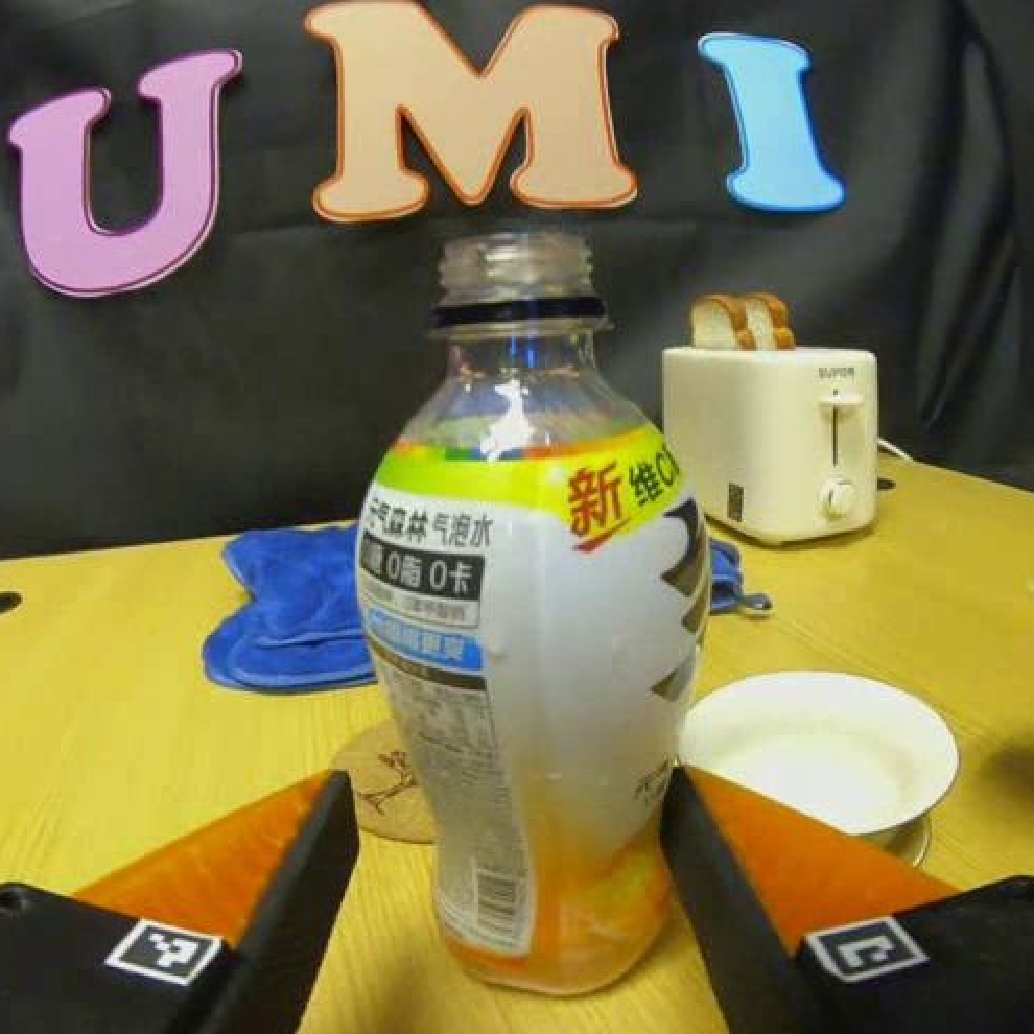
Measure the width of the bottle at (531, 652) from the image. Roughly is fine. 0.06 m
